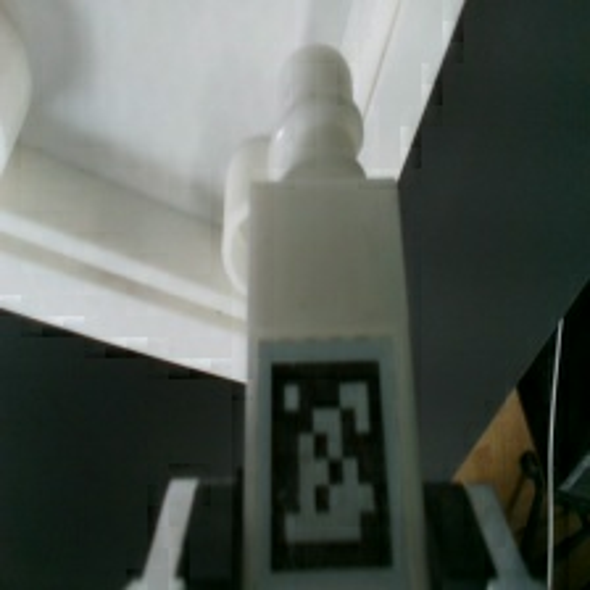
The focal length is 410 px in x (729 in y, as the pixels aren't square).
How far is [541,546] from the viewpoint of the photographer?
1.85 m

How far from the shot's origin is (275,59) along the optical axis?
0.562ft

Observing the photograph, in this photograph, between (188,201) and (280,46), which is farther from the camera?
(188,201)

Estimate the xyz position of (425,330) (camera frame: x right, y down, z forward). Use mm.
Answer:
(76, 14, 251)

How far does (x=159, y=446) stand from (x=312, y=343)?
23.3cm

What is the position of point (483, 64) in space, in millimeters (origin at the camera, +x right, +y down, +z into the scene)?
(81, -56, 184)

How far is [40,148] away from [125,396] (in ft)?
0.34

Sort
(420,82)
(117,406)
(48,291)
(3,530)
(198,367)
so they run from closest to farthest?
1. (420,82)
2. (48,291)
3. (198,367)
4. (117,406)
5. (3,530)

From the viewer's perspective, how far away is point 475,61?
0.18 meters

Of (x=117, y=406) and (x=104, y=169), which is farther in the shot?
(x=117, y=406)

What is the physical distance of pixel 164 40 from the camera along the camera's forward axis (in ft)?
0.54

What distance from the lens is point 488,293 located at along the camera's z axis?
9.54 inches

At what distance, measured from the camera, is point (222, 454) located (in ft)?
0.94

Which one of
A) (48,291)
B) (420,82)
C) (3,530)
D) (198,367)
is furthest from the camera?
(3,530)

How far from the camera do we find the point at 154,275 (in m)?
0.19

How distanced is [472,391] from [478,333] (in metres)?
0.03

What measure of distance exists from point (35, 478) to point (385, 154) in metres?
0.26

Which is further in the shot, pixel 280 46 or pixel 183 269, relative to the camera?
pixel 183 269

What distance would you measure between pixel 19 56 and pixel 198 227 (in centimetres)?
7.9

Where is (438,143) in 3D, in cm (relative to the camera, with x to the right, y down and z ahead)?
(6.6, -3.9, 19.9)

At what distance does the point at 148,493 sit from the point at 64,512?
62mm

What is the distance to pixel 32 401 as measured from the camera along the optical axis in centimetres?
25.0

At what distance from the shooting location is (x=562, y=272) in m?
0.24
